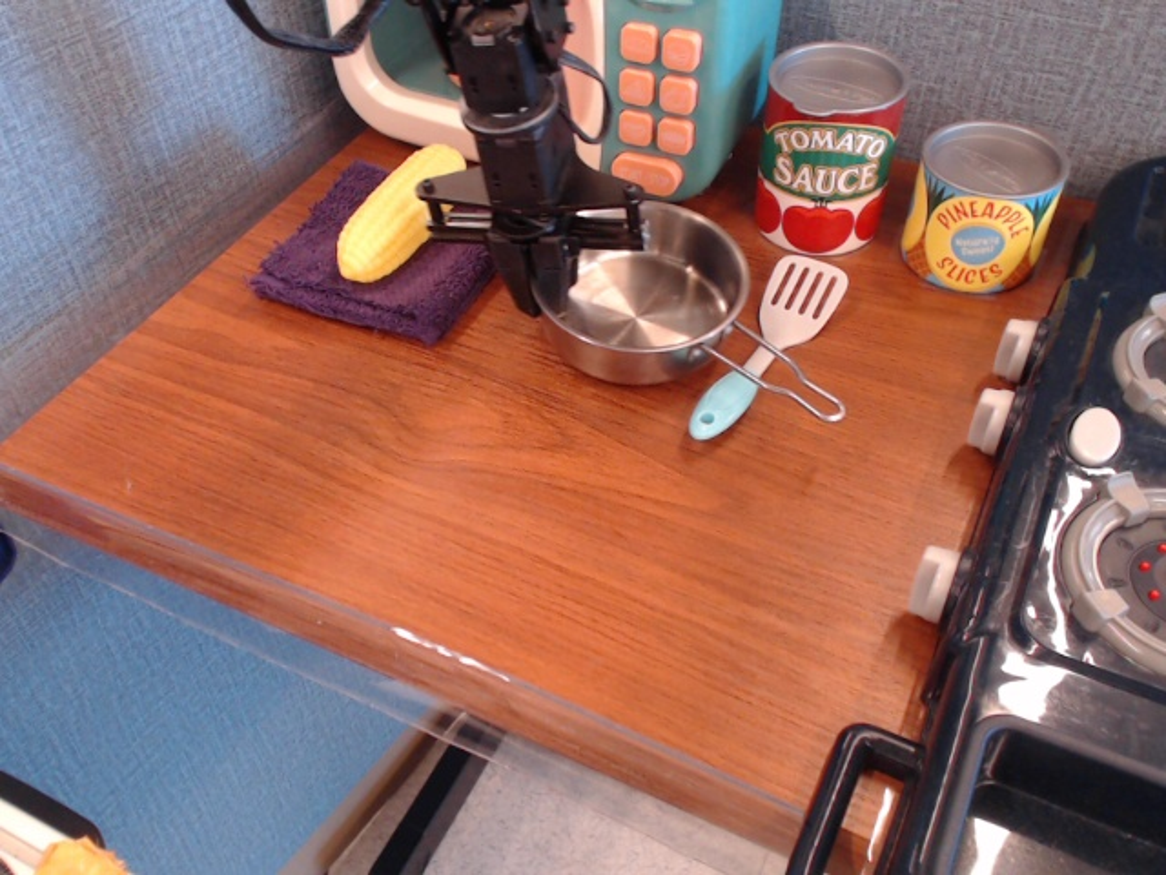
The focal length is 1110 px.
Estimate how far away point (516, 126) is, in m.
0.436
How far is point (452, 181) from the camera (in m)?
0.494
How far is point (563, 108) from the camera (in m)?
0.475
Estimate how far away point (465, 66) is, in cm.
42.5
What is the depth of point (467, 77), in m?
0.429
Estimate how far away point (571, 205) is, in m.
0.472
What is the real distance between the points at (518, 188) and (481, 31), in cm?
7.0
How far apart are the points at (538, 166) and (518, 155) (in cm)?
0.9
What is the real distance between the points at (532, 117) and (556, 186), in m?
0.041
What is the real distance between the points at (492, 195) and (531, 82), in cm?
6.0
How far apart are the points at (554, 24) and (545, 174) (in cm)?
6.0
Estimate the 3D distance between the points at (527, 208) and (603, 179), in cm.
3.6
